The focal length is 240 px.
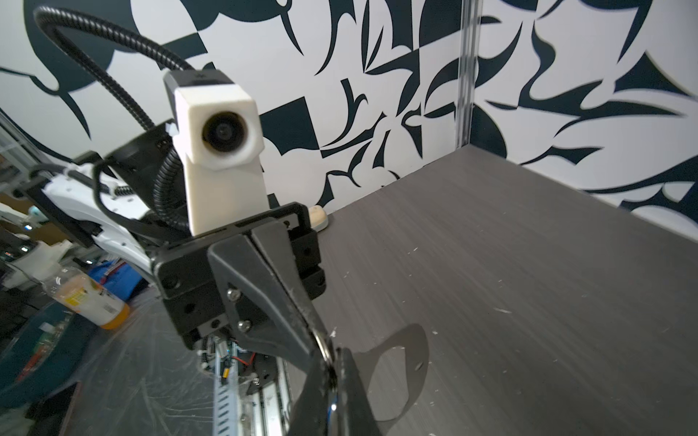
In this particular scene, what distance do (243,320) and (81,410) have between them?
63.5 cm

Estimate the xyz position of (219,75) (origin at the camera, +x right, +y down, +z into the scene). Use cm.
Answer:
(-5.8, -6.9, 12.4)

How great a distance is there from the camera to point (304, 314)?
0.107 meters

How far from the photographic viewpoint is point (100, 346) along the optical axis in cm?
58.1

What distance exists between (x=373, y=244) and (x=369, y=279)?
3.66 inches

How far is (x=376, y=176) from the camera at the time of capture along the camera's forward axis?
0.800 m

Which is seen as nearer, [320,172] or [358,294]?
[358,294]

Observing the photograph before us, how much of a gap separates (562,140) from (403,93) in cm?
39.0

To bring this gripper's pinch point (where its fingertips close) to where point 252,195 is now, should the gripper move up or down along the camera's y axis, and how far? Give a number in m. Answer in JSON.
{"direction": "up", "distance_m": 0.065}

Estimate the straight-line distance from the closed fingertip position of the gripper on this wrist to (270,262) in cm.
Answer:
5.4

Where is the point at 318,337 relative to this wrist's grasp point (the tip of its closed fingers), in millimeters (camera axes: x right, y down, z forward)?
(-5, -6, 5)

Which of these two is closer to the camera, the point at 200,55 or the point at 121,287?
the point at 200,55

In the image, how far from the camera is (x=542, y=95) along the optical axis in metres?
0.566

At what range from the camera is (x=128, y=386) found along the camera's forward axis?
19.12 inches

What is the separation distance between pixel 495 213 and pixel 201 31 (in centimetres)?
71.5

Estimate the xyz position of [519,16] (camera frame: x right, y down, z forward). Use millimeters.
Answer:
(420, -428, 547)

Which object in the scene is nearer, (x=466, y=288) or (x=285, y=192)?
(x=466, y=288)

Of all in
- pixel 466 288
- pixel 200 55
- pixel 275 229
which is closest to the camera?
pixel 275 229

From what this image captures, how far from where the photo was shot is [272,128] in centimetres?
61.4

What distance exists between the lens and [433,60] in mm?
673

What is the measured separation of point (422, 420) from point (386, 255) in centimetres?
28.6

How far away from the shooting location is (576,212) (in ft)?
1.657

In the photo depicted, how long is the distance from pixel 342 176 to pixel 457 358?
529mm

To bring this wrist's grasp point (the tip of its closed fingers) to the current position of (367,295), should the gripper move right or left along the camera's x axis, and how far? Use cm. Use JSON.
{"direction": "right", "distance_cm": 7.1}

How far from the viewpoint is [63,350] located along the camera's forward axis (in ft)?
1.751

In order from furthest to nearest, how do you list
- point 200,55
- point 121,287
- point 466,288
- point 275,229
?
point 121,287 → point 200,55 → point 466,288 → point 275,229

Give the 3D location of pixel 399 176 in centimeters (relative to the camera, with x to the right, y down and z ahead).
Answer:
(22.8, -14.1, 83.4)
